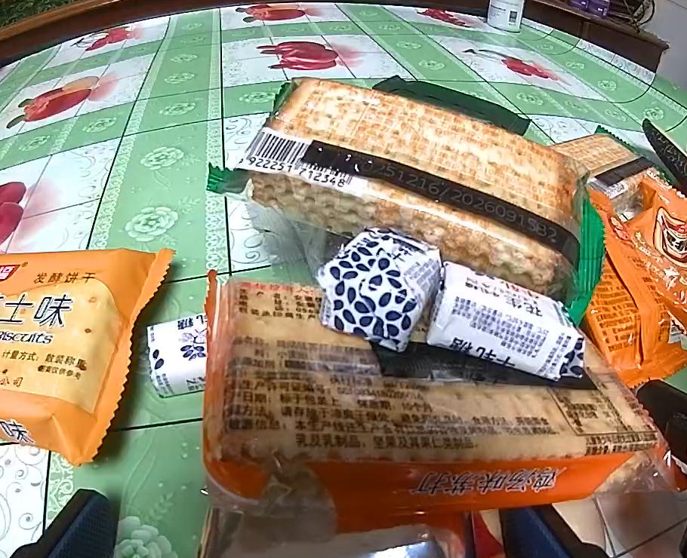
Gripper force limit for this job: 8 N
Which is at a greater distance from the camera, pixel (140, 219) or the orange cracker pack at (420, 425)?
pixel (140, 219)
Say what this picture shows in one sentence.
Packaged crackers and biscuits and a few small wrapped sweets sit on a table with a patterned green and white cover.
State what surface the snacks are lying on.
They are on a table with a green and white patterned cover.
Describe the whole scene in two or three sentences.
Several packs of crackers and biscuits, in clear, green and orange wrapping, lie on a table covered with a green and white cloth printed with red fruit or flowers. Small white wrapped pieces with dark blue spots rest on and beside a clear and orange pack in the middle. More orange packets lie at the left and right sides.
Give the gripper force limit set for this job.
8 N
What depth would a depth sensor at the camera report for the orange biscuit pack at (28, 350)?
11.2 cm
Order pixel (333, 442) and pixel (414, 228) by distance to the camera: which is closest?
pixel (333, 442)
